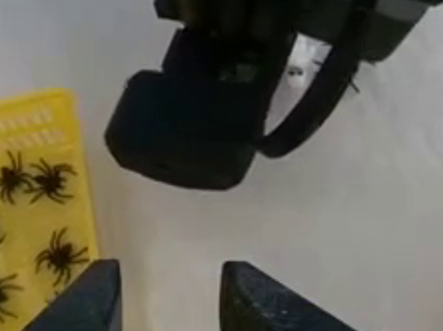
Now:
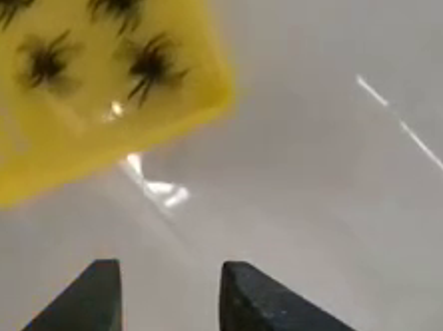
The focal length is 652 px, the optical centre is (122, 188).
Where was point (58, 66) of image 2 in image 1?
[2, 298]
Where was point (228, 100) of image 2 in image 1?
out of view
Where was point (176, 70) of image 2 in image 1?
hidden
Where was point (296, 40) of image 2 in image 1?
[182, 324]
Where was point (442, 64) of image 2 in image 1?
out of view
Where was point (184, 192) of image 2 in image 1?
out of view
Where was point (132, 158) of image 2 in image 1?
out of view
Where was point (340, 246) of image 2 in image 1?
out of view
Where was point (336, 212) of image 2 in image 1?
out of view
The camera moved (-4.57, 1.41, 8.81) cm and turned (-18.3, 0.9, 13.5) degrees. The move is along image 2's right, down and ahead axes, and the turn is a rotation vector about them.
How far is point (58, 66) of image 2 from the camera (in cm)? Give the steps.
Same point in image 1: (2, 298)
Lens distortion: small
With the camera's turn undone = (2, 298) rotated by (18.3, -0.9, -13.5) degrees = (-3, 116)
Disparity in x = -3 - 58 = -61 px
Pixels from centre = -3 - 122 = -125 px
Depth = (focal length · move right - pixels from centre · move ahead) / disparity = (652 · (-4.57) - (-125) · 8.81) / (-61) = (-2979.64 - (-1101.25)) / (-61) = -1878.39 / (-61) = 30.8 cm
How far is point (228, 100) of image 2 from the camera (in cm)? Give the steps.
Same point in image 1: out of view, so can't triangulate
Depth by eye ≈ 23.9 cm
